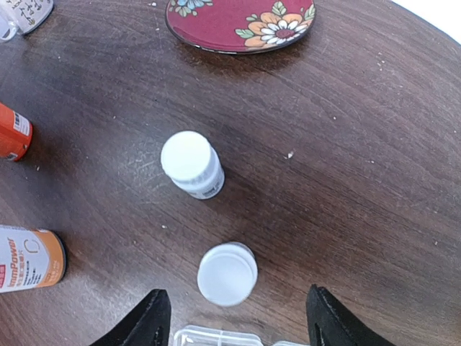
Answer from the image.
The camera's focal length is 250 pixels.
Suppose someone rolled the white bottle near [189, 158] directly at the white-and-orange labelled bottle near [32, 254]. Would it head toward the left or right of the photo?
left
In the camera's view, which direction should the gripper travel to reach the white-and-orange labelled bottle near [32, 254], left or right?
left
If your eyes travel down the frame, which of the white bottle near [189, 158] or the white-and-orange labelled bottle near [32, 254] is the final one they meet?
the white-and-orange labelled bottle
